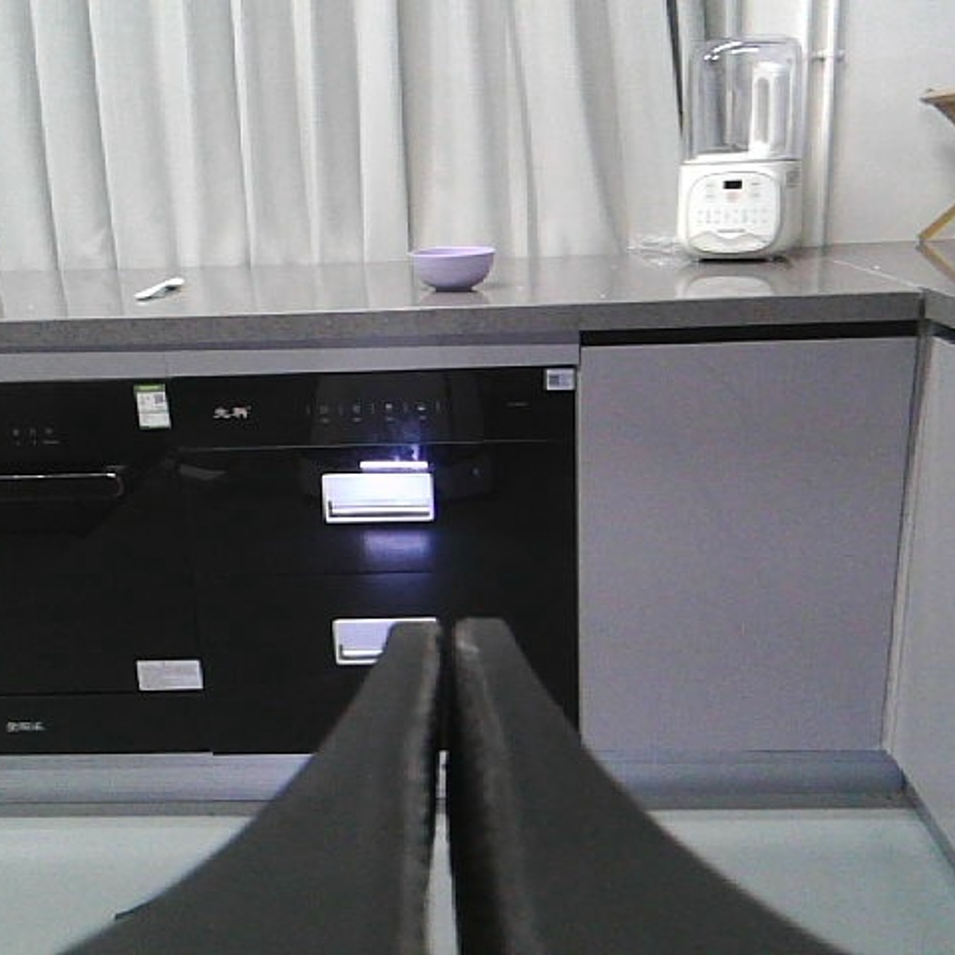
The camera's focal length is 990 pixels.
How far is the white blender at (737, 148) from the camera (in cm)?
165.3
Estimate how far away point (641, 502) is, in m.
1.41
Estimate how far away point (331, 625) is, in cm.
151.3
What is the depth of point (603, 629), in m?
1.47
